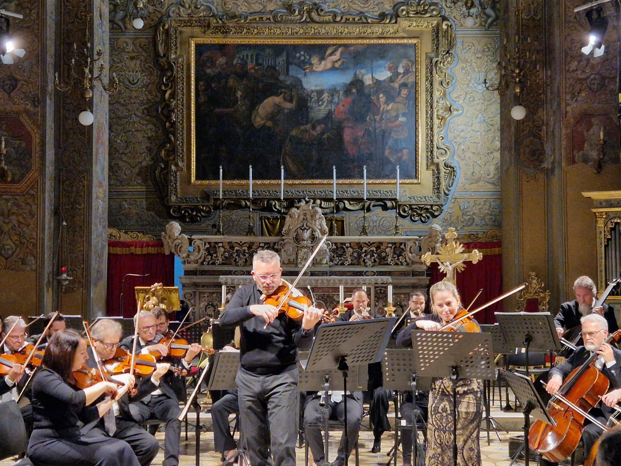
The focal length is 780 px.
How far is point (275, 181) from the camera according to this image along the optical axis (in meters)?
14.4

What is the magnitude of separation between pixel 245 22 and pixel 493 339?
8.77 m

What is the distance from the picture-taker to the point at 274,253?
17.2ft

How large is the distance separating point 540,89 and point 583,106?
0.84 meters

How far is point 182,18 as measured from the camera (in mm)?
14508

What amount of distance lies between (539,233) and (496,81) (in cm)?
406

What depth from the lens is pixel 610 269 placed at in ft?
32.5

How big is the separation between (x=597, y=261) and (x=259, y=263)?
22.8 feet

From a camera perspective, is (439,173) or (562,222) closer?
(562,222)

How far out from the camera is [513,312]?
38.2ft

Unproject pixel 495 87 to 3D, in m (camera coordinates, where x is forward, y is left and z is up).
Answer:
(11.70, -2.79, 2.18)

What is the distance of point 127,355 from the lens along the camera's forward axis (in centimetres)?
618

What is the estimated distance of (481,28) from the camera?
48.2 ft

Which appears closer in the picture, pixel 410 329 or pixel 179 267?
pixel 410 329

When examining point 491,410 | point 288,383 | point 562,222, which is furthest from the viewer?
point 562,222

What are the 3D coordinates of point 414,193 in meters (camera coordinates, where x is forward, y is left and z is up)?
(14.41, -1.93, 0.72)

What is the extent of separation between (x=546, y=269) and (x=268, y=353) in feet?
24.0

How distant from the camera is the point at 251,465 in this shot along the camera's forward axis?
205 inches

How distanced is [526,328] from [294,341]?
9.69 feet

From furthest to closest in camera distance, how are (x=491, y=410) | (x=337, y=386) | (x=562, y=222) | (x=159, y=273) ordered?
(x=159, y=273)
(x=562, y=222)
(x=491, y=410)
(x=337, y=386)

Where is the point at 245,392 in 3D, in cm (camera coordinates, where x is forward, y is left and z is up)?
(523, 44, -108)

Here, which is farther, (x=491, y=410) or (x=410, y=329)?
(x=491, y=410)

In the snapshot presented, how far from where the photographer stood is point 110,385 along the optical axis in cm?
491
